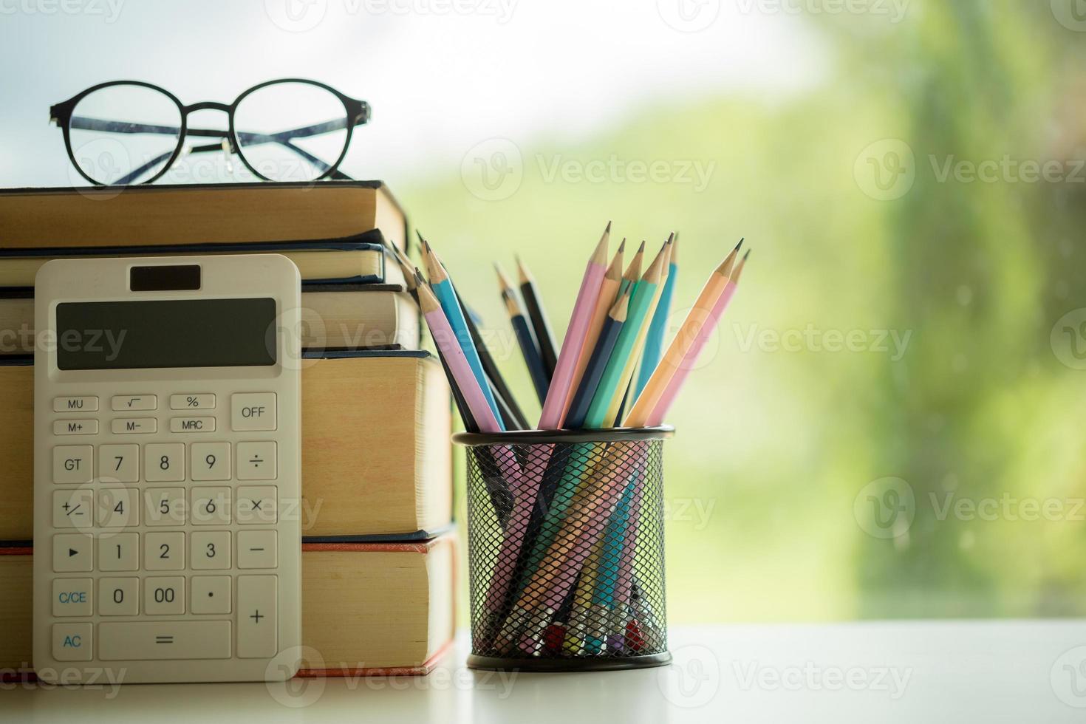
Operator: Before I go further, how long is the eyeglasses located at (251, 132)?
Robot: About 15.3cm.
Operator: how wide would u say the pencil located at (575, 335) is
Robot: About 0.8cm.
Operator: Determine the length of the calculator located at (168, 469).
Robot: About 16.6cm.
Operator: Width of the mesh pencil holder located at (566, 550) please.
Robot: About 9.6cm.
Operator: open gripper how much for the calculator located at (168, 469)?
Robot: About 10.3cm.
